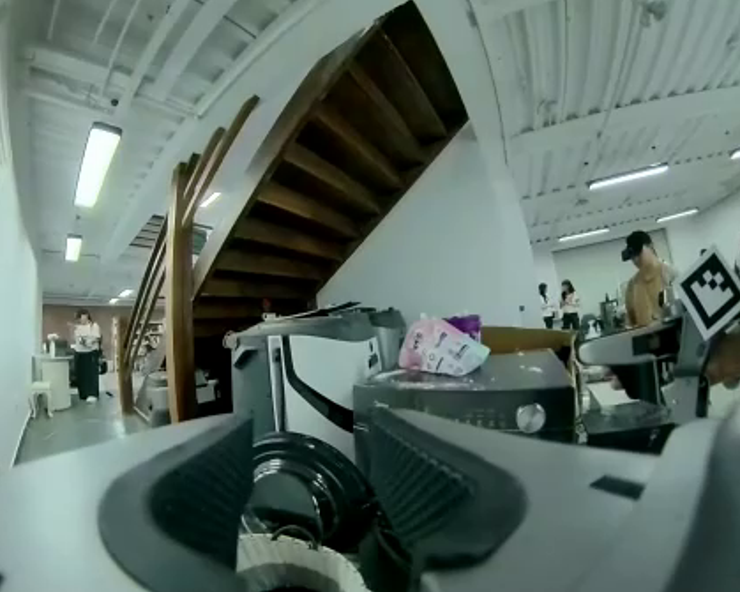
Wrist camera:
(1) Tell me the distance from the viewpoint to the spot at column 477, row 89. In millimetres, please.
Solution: The depth is 1439 millimetres.
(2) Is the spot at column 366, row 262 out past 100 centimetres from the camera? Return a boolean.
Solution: true
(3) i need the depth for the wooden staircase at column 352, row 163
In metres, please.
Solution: 1.662 metres or so.
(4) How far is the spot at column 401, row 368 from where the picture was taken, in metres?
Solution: It's 0.983 metres away.
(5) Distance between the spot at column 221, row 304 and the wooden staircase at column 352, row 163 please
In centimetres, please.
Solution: Roughly 148.2 centimetres.
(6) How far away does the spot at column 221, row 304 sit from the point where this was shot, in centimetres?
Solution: I'd say 191.8 centimetres.
